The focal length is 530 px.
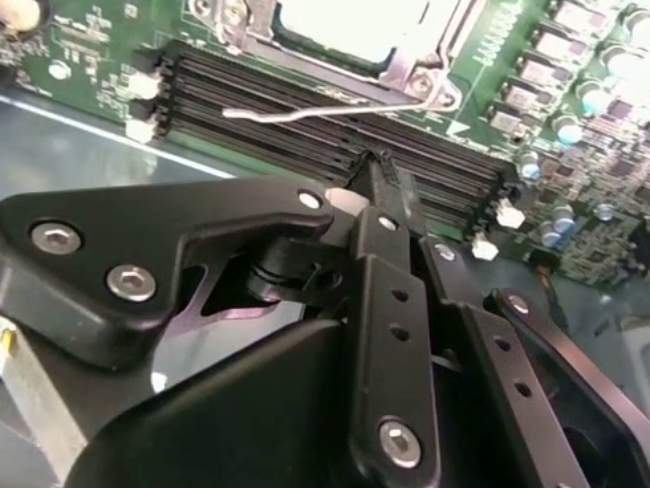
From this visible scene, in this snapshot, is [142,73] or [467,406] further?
[142,73]

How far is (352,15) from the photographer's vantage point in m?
0.170

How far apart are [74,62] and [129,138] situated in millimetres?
36

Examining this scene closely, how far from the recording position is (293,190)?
0.382ft

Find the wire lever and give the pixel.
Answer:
(304, 113)

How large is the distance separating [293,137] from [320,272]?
110mm

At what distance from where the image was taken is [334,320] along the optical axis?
0.306 feet

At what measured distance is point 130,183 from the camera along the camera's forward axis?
209 mm

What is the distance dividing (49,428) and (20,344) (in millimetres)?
12

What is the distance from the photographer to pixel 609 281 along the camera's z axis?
24.3cm

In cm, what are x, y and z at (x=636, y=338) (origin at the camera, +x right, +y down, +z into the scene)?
(11.5, 3.5, 19.0)

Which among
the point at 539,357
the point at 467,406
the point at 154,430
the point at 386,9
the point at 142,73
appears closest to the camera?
the point at 154,430

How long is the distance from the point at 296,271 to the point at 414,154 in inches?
4.48

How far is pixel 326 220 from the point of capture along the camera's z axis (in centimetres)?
11.5

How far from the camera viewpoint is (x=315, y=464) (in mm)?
67

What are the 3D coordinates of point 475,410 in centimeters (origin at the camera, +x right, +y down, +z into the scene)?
(2.4, 2.7, 8.5)

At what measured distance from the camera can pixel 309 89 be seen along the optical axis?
0.652ft

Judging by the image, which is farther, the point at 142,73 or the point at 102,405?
the point at 142,73
